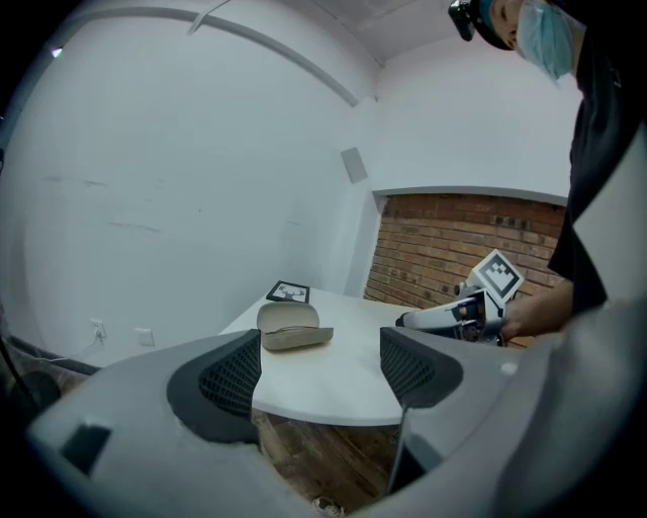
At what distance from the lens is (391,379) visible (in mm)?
71

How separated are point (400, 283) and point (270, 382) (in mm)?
883

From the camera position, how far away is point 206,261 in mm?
583

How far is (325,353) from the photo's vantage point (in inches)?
12.10

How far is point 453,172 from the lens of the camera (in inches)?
22.67

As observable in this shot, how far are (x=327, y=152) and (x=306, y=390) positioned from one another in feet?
3.579

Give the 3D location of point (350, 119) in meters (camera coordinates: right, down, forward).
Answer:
(0.196, -1.015, 0.900)

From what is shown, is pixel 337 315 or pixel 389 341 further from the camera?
pixel 337 315

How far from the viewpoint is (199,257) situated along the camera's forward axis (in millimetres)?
561

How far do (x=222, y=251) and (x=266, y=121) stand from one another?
2.236 feet

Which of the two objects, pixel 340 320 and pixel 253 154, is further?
pixel 253 154

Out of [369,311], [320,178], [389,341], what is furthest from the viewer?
[320,178]

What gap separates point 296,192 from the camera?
79.3cm

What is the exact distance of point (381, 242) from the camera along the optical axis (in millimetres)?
1023

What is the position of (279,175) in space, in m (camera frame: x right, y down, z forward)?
(-0.227, -0.417, 0.715)

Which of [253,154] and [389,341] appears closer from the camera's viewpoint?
[389,341]

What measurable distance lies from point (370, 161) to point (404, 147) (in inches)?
9.62

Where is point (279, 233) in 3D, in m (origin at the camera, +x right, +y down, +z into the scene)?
(-0.232, -0.123, 0.778)

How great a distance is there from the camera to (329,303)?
23.94 inches

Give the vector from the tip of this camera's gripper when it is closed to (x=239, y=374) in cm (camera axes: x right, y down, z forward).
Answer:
(-4.9, 0.4, -5.2)

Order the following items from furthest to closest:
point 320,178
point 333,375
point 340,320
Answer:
point 320,178 > point 340,320 > point 333,375

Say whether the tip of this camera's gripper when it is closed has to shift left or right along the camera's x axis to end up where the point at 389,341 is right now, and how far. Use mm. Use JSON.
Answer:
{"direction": "right", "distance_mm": 30}

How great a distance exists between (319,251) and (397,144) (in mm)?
894

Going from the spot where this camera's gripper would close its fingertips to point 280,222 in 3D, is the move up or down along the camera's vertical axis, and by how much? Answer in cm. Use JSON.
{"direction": "up", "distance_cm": 23.4}

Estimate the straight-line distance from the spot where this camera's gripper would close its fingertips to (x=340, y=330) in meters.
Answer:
0.351

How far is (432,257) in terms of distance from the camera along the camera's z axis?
75.7cm

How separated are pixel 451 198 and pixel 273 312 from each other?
40.45 inches
